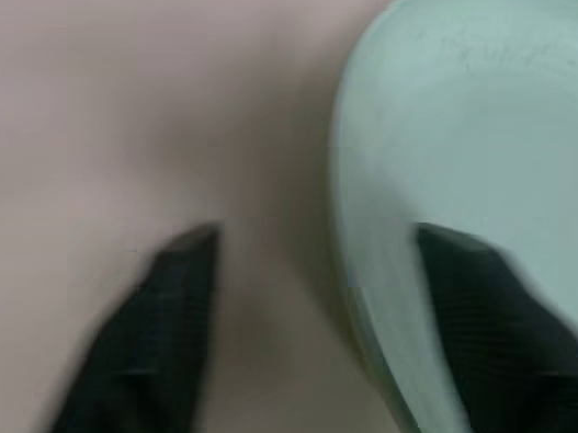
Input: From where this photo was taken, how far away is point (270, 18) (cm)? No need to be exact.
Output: 13
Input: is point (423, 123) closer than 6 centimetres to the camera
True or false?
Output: false
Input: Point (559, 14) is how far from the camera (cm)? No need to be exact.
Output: 16
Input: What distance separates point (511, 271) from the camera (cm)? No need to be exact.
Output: 8
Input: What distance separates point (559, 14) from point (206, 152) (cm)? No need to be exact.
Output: 15
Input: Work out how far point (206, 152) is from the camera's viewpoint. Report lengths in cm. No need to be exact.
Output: 12
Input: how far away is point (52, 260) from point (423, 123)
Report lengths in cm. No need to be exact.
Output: 11
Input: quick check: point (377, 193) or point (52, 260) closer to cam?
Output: point (52, 260)
